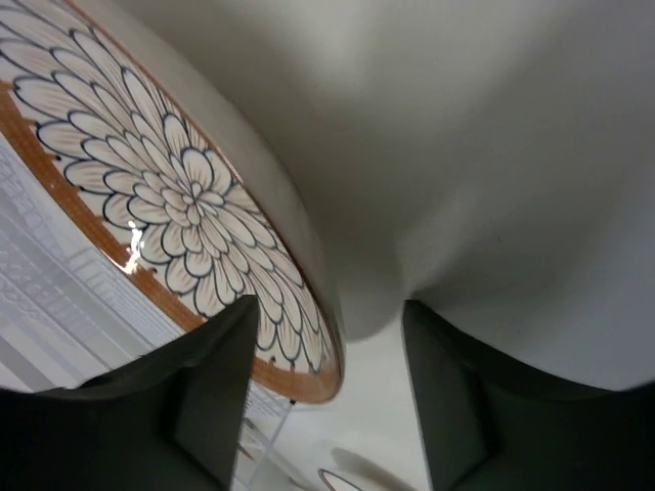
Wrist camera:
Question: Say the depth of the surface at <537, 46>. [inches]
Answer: I'd say 2.7 inches.

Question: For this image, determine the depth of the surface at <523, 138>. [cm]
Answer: Roughly 8.0 centimeters.

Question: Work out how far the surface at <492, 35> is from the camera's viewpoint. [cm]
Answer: 7.1 centimeters from the camera.

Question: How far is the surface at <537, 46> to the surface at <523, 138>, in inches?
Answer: That's roughly 0.7 inches.

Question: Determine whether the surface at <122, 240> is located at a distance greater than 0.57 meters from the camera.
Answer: no

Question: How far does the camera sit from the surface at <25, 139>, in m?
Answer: Estimated at 0.196 meters.

